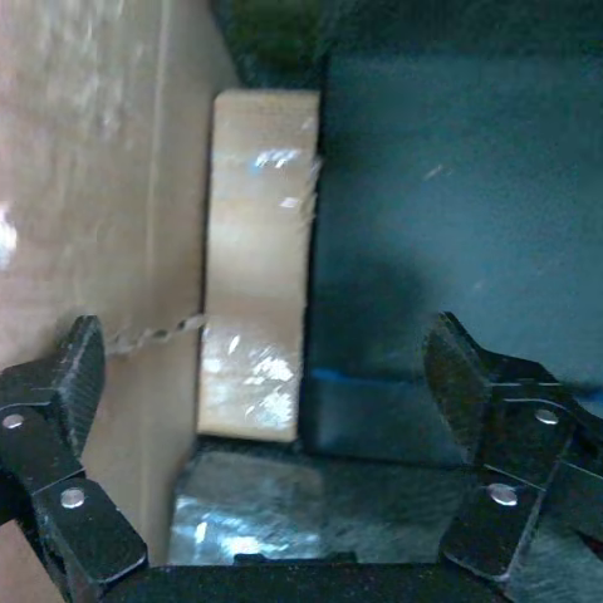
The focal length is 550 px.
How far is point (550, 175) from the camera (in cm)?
29.5
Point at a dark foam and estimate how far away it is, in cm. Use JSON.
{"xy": [475, 214], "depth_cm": 30.3}
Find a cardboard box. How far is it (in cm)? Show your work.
Location: (256, 264)
Edge pixels: (249, 438), (269, 91)
Size in the image = √((269 − 249)² + (438 − 91)²) = 348 px
Physical size ≈ 18.9 cm
Depth = focal length × physical size / size in the image = 550 × 18.9 / 348 = 29.9 cm
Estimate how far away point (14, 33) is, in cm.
13.8
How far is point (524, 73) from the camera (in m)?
0.29
